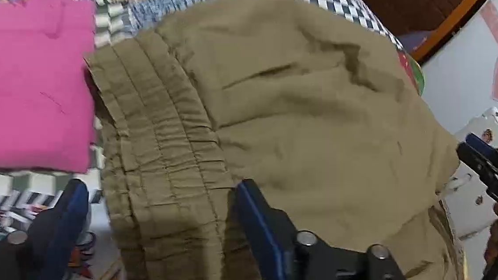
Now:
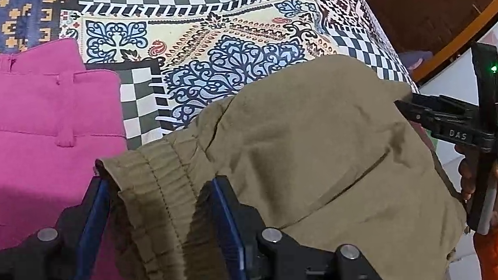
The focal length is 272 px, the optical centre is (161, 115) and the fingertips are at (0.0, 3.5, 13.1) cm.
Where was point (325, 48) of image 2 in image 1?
out of view
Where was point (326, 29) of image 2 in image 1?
out of view
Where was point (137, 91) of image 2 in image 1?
[110, 19]
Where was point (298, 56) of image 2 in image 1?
out of view
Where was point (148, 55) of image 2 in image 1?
out of view
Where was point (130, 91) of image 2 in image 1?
[105, 18]
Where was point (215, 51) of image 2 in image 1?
out of view
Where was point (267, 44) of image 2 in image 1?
out of view
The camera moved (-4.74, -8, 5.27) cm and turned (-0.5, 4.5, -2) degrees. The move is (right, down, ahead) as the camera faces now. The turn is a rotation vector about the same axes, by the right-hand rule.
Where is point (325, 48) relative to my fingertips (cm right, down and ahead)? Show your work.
Same point in image 1: out of view, so can't triangulate
Estimated depth: about 17.7 cm
Right of the camera: about 12.6 cm
Down from the camera: about -5.1 cm
From the fingertips = (right, down, depth) - fingertips = (12.6, -5.1, 17.7) - (0.0, 3.5, 13.1) = (12.6, -8.6, 4.6) cm
Between the fingers? no
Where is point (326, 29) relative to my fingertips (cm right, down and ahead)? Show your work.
Same point in image 1: out of view, so can't triangulate
Estimated depth: about 22.5 cm
Right of the camera: about 16.5 cm
Down from the camera: about -8.5 cm
From the fingertips = (right, down, depth) - fingertips = (16.5, -8.5, 22.5) - (0.0, 3.5, 13.1) = (16.5, -12.0, 9.4) cm
Between the fingers? no
